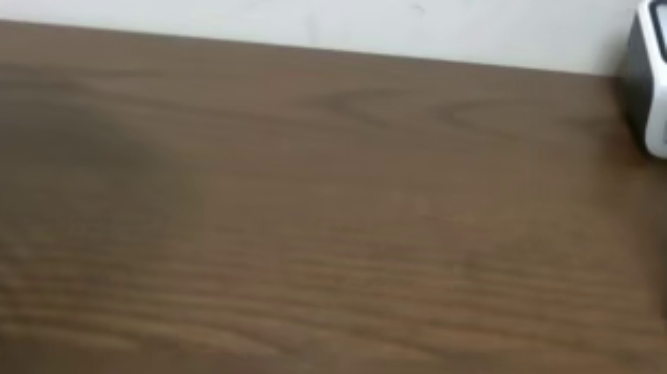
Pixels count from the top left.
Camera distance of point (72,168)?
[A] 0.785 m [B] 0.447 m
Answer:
B
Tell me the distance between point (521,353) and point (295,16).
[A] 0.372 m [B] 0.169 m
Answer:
A
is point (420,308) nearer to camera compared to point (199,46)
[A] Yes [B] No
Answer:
A
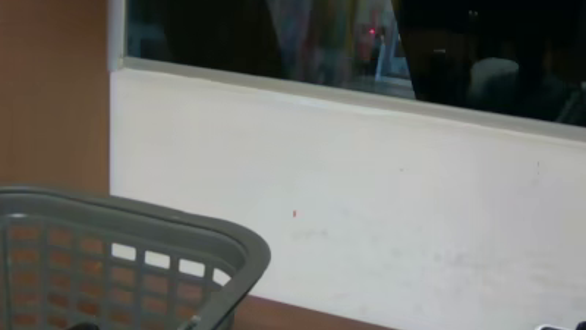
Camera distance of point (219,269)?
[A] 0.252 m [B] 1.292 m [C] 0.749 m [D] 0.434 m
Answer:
D
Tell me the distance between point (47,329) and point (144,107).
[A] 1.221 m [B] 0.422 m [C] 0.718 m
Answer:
B
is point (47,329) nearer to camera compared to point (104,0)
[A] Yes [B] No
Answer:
A
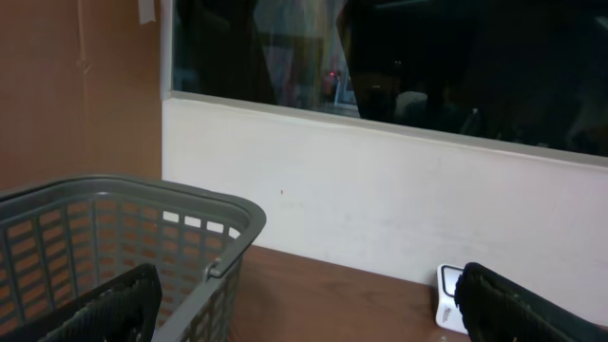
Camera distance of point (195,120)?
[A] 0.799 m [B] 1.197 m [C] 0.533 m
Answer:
A
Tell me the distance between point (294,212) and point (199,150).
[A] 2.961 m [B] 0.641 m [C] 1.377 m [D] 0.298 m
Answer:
D
